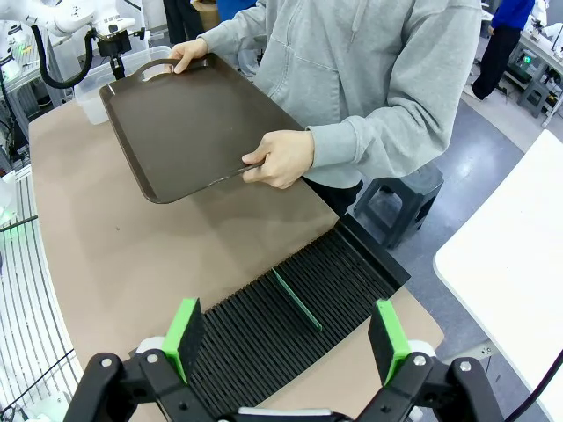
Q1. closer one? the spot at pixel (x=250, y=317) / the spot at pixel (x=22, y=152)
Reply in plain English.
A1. Looks like the spot at pixel (x=250, y=317).

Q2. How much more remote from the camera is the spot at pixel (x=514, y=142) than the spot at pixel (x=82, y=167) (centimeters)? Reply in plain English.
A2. The spot at pixel (x=514, y=142) is farther by 170.1 centimetres.

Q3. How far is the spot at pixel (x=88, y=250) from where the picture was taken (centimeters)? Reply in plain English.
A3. About 57.0 centimetres.

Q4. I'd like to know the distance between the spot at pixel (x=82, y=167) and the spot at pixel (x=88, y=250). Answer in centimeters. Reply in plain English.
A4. Approximately 25.7 centimetres.

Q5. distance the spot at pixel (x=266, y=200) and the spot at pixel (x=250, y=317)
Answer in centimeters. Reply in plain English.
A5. It comes to 26.3 centimetres.

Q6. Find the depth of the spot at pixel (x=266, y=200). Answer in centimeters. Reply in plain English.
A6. Approximately 67.2 centimetres.

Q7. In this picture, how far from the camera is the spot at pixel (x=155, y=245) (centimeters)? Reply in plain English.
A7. I'd estimate 59.1 centimetres.

